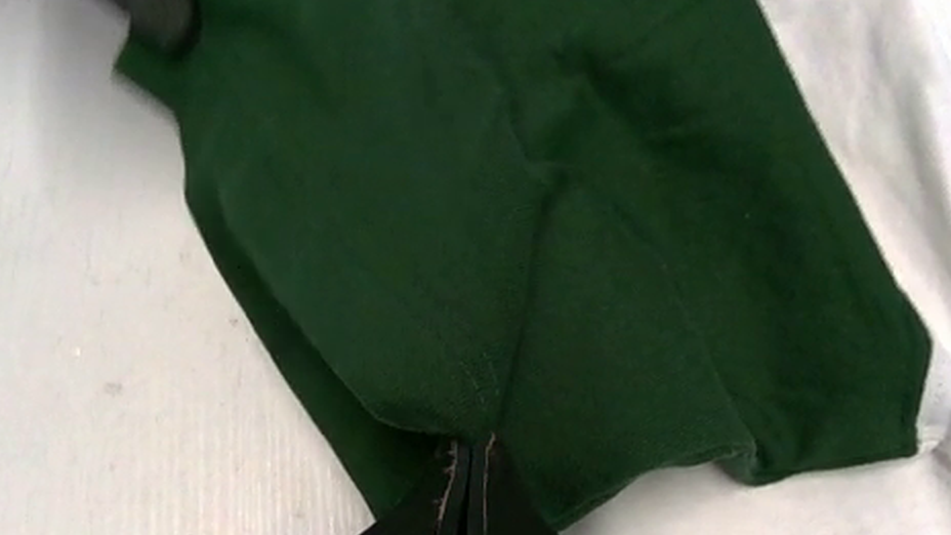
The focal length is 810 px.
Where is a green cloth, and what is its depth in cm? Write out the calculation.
Pixel: (519, 193)
Edges: (229, 280), (802, 101)
Apparent size = √((802 - 229)² + (280 - 101)²) = 600 px
Physical size ≈ 16.3 cm
Distance = focal length × physical size / apparent size = 810 × 16.3 / 600 = 22.0 cm
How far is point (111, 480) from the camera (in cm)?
25.0
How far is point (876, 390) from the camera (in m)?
0.201
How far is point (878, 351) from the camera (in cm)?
20.2
